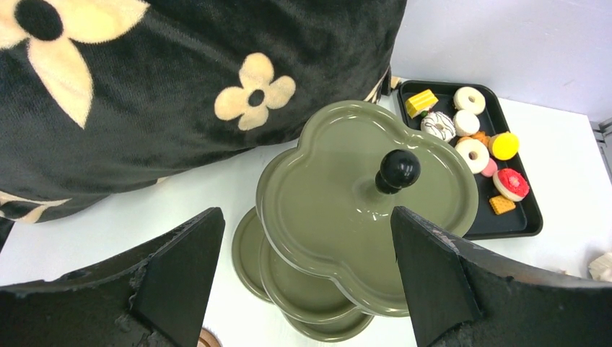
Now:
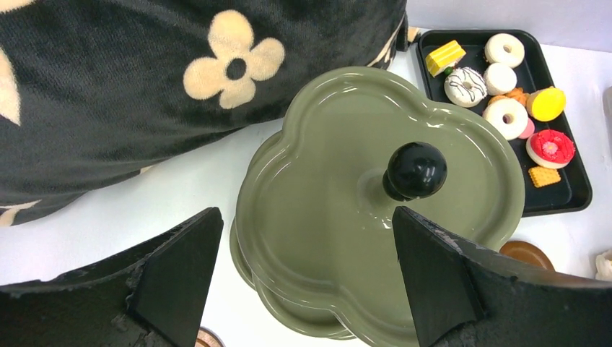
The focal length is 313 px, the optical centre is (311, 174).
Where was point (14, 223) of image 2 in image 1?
[38, 220]
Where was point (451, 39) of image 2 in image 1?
[426, 88]
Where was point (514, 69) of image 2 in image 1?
[478, 116]
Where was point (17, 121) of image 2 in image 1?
[83, 125]
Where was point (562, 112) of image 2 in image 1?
[517, 153]
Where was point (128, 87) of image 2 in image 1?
[172, 105]
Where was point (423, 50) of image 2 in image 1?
[403, 95]
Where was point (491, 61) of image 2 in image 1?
[458, 108]
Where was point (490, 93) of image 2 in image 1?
[458, 134]
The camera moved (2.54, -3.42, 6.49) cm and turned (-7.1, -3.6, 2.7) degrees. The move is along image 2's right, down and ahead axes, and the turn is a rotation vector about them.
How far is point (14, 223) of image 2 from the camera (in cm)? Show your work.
In image 1: (38, 220)
Lens distortion: small
With the camera's turn undone = (38, 220) rotated by (7.1, 3.6, -2.7) degrees = (75, 191)
Parallax in x = 75 - 14 = 61 px
Pixels from centre = 75 - 311 = -236 px
Depth = (focal length * move right - pixels from centre * move ahead) / parallax = (313 * 2.54 - (-236) * 6.49) / 61 = (795.02 - (-1531.64)) / 61 = 2326.66 / 61 = 38.1 cm
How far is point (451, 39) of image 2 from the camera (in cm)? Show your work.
In image 1: (426, 88)
Lens distortion: small
With the camera's turn undone = (426, 88) rotated by (7.1, 3.6, -2.7) degrees = (449, 35)
Parallax in y = 35 - 39 = -4 px, too small to triangulate
Estimated depth ≈ 56.2 cm
